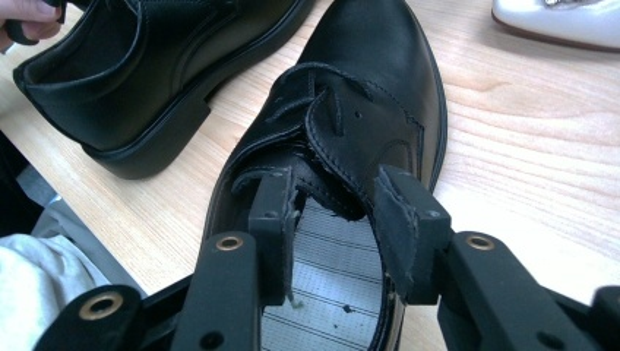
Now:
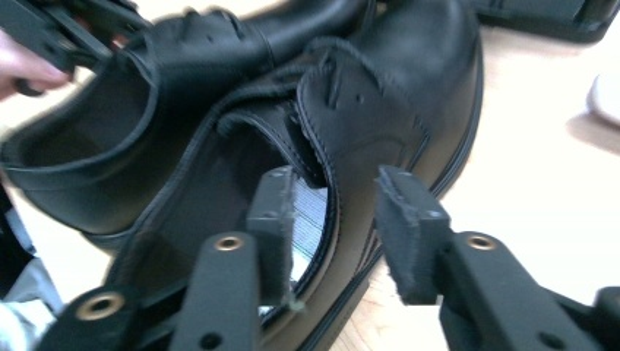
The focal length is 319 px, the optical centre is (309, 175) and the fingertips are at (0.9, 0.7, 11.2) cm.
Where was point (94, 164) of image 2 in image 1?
[94, 81]
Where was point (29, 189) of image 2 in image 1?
[44, 105]
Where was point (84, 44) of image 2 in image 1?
out of view
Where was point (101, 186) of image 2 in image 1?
[102, 102]
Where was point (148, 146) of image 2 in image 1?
[138, 66]
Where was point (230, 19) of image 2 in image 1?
out of view
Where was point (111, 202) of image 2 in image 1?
[112, 118]
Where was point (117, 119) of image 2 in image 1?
[111, 42]
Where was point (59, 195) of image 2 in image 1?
[66, 110]
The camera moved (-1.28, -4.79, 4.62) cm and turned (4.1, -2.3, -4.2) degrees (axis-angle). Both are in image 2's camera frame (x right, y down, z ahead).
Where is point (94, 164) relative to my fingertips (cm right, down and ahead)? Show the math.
Match in image 1: (94, 81)
Lens distortion: small
Without the rotation = (94, 81) rotated by (-4.1, 2.3, 4.2) degrees = (122, 93)
Parallax in y = 93 - 164 = -71 px
Pixels from centre = 93 - 175 = -82 px
Depth = (focal length × move down - pixels from centre × move ahead) / parallax = (319 × (-4.79) - (-82) × 4.62) / (-71) = (-1528.01 - (-378.84)) / (-71) = -1149.17 / (-71) = 16.2 cm
Right of the camera = (x - centre x) × depth / focal length = (94 - 309) × 16.2 / 319 = -10.9 cm
Down from the camera = (y - centre y) × depth / focal length = (164 - 175) × 16.2 / 319 = -0.6 cm
Offset = (right, down, depth) - fingertips = (-10.9, -0.6, 16.2) - (0.9, 0.7, 11.2) = (-11.8, -1.3, 5.0) cm
Between the fingers? no
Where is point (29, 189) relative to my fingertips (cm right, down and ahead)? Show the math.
Match in image 1: (44, 105)
Lens distortion: small
Without the rotation = (44, 105) rotated by (-4.1, 2.3, 4.2) degrees = (73, 113)
Parallax in y = 113 - 189 = -76 px
Pixels from centre = 113 - 175 = -62 px
Depth = (focal length × move down - pixels from centre × move ahead) / parallax = (319 × (-4.79) - (-62) × 4.62) / (-76) = (-1528.01 - (-286.44)) / (-76) = -1241.57 / (-76) = 16.3 cm
Right of the camera = (x - centre x) × depth / focal length = (29 - 309) × 16.3 / 319 = -14.3 cm
Down from the camera = (y - centre y) × depth / focal length = (189 - 175) × 16.3 / 319 = 0.7 cm
Offset = (right, down, depth) - fingertips = (-14.3, 0.7, 16.3) - (0.9, 0.7, 11.2) = (-15.2, 0.0, 5.1) cm
Between the fingers? no
